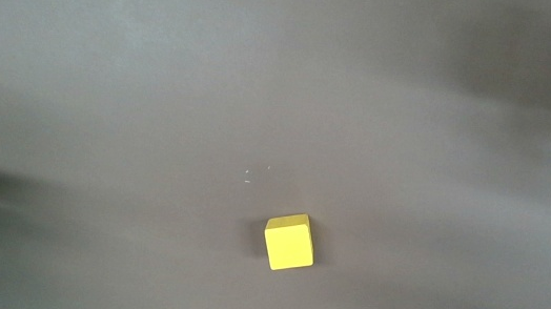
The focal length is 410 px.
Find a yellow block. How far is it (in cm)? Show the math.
Location: (288, 233)
Edge pixels: (267, 245), (310, 239)
Size in the image = √((310 - 267)² + (245 - 239)²) = 43 px
Physical size ≈ 4.8 cm
Depth = focal length × physical size / size in the image = 410 × 4.8 / 43 = 45.8 cm
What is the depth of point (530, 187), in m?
0.473
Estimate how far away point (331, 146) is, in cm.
48.0
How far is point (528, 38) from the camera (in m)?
0.437
